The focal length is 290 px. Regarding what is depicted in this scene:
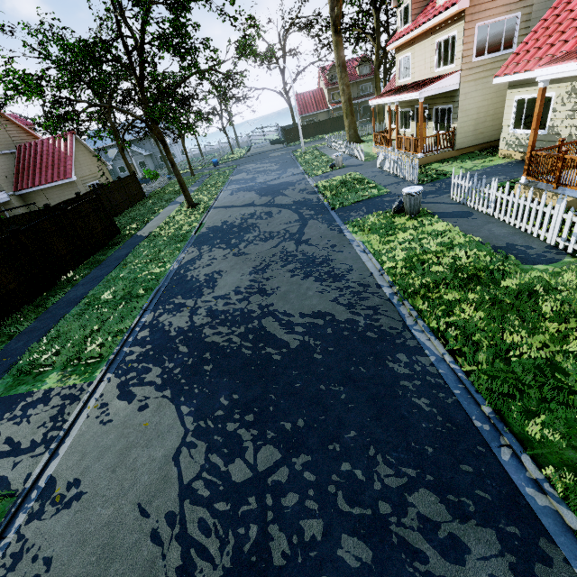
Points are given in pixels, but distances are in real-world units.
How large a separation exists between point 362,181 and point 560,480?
587 inches

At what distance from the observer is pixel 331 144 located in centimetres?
3066

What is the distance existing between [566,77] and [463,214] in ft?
20.5

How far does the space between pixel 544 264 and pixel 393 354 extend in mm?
4343

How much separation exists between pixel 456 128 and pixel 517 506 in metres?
17.2

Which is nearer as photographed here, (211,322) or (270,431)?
(270,431)

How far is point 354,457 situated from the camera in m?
3.91

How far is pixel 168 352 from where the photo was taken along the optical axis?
22.2 ft

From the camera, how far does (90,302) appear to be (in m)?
9.98

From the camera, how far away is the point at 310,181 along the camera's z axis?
64.0 ft

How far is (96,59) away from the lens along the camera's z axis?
15328 millimetres

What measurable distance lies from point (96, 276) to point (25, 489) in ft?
30.4

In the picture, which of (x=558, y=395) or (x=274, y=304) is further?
(x=274, y=304)

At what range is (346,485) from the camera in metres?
3.64

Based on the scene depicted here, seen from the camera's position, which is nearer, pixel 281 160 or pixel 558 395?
pixel 558 395

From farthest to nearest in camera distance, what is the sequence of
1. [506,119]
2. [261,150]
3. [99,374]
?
[261,150], [506,119], [99,374]

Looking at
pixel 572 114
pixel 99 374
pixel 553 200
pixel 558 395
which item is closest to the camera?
pixel 558 395

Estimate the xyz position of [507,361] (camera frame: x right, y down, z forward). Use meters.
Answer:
(3.57, 1.19, 4.71)

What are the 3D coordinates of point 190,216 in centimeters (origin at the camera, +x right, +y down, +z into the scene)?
(-603, -442, 1778)

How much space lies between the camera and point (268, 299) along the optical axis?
7.80 metres

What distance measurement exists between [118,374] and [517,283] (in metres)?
8.86

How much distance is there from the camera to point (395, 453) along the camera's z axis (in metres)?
3.84

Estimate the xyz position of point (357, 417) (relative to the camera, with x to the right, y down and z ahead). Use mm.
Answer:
(1047, 1964, 4379)
